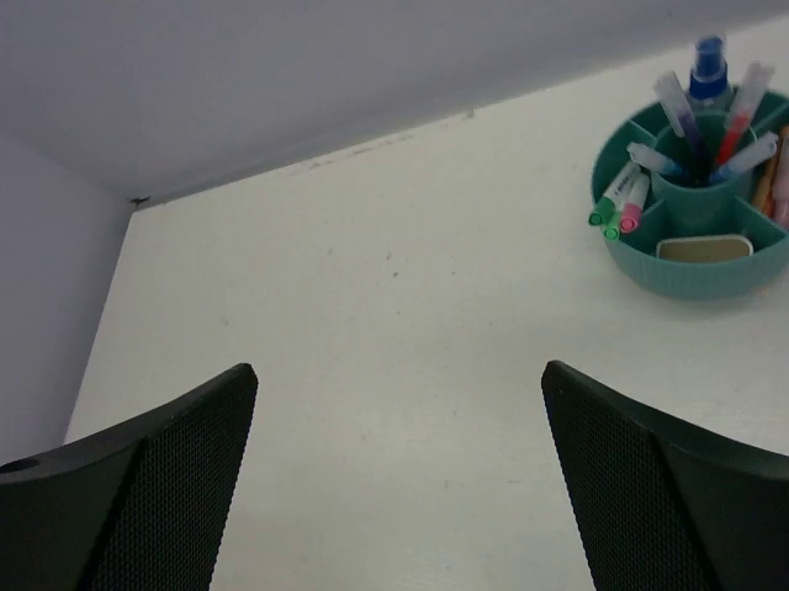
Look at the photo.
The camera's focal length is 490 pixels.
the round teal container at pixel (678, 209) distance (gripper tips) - 11 in
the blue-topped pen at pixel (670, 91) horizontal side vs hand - right
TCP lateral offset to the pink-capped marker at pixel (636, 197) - 7 in right
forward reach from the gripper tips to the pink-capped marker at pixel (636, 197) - 8 in
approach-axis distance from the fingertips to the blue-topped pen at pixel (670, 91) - 9 in
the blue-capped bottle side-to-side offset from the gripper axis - 8 in right
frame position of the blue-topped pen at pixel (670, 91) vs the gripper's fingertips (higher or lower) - higher
